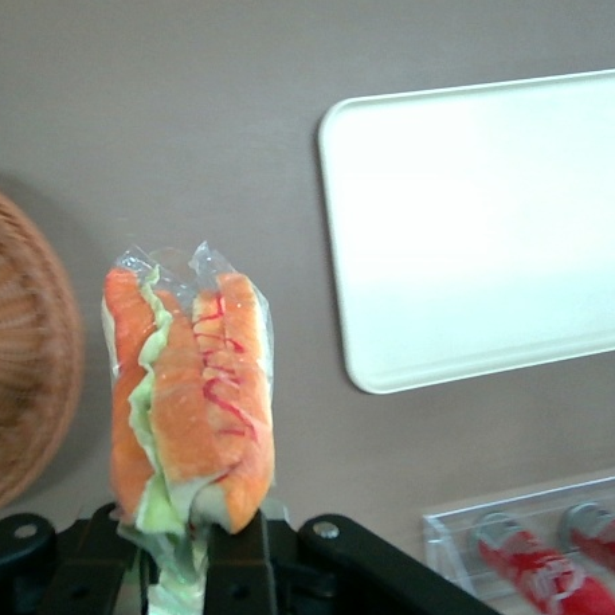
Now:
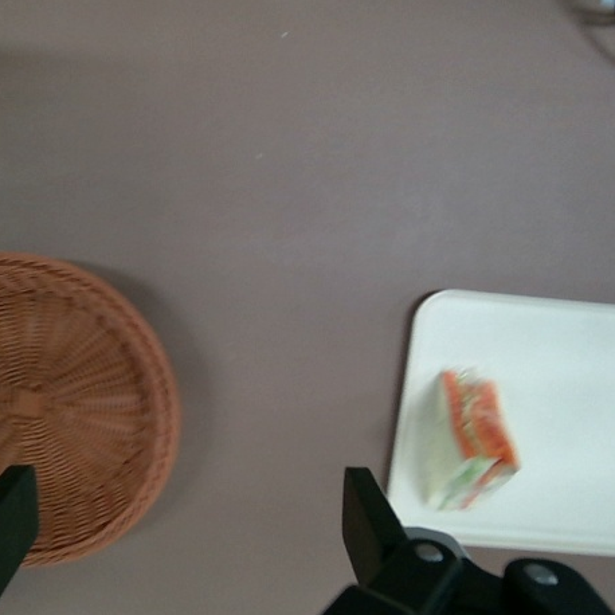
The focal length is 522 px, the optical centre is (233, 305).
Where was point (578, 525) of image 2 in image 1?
[556, 331]
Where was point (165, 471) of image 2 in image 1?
[78, 371]
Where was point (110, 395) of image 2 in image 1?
out of view
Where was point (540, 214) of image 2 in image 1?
out of view
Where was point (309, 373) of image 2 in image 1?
[224, 232]
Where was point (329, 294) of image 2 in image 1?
[222, 136]
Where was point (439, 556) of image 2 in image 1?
on the gripper
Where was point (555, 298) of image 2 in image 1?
[466, 86]
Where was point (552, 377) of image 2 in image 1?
[487, 174]
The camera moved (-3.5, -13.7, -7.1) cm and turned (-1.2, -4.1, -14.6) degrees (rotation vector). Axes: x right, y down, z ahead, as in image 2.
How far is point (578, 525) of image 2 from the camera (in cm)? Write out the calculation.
Same point in image 1: (556, 331)
Lens distortion: small
Corrected for the turn = (556, 331) rotated by (1.2, 4.1, 14.6) degrees = (592, 410)
Parallax in y = 410 - 525 = -115 px
Pixels from centre = 410 - 305 = 105 px
Depth = (focal length × move down - pixels from centre × move ahead) / parallax = (522 × (-13.7) - 105 × (-7.1)) / (-115) = (-7151.4 - (-745.5)) / (-115) = -6405.9 / (-115) = 55.7 cm
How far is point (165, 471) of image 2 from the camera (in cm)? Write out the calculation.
Same point in image 1: (78, 371)
Lens distortion: small
Corrected for the turn = (78, 371) rotated by (1.2, 4.1, 14.6) degrees = (108, 323)
Parallax in y = 323 - 471 = -148 px
Pixels from centre = 323 - 305 = 18 px
Depth = (focal length × move down - pixels from centre × move ahead) / parallax = (522 × (-13.7) - 18 × (-7.1)) / (-148) = (-7151.4 - (-127.8)) / (-148) = -7023.6 / (-148) = 47.5 cm
